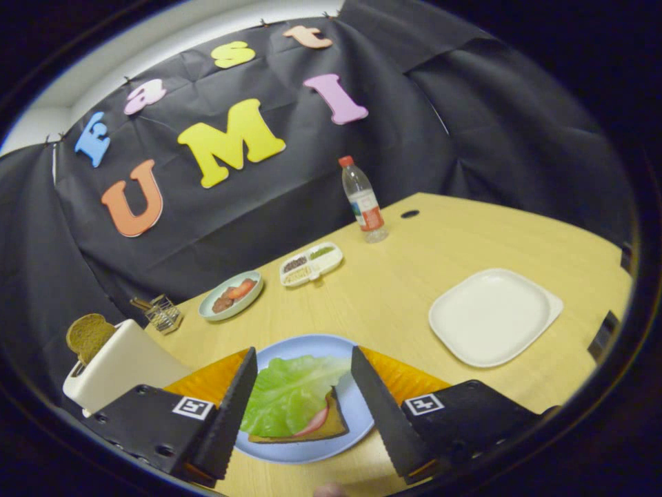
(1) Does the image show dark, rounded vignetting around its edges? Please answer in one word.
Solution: Yes
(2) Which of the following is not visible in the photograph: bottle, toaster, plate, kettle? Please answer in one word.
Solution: Kettle
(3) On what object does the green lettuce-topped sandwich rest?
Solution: On a blue plate
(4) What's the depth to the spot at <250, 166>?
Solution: about 74.6 cm
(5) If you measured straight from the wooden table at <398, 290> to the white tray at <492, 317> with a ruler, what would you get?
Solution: about 16.8 cm
